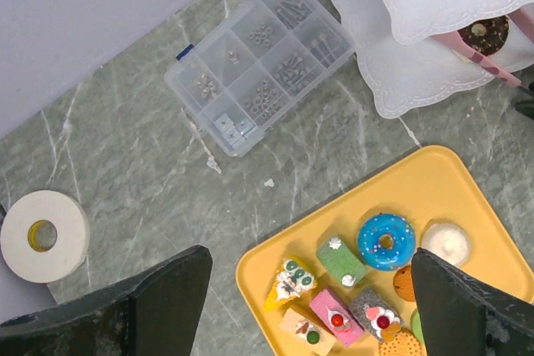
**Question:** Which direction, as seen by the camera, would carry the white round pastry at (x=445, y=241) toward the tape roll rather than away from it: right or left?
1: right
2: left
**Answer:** 2

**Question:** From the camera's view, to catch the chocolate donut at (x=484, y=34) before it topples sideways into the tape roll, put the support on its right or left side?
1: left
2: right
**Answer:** 1

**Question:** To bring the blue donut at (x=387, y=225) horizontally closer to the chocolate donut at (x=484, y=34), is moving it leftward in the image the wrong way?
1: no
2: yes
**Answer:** 2

